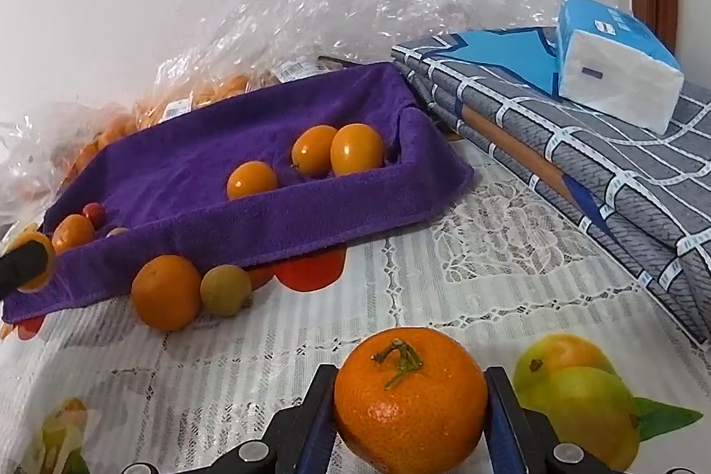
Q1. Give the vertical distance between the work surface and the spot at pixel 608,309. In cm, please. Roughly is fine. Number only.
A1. 0

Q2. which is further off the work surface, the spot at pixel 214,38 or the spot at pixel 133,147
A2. spot at pixel 214,38

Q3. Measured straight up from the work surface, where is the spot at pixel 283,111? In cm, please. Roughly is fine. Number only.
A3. 2

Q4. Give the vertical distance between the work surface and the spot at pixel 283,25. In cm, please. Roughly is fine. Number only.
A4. 9

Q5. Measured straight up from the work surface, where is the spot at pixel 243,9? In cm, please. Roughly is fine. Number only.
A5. 12

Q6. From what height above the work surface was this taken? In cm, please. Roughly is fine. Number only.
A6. 13

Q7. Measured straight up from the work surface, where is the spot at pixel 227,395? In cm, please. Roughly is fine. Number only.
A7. 0

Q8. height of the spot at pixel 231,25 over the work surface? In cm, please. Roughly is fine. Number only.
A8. 11

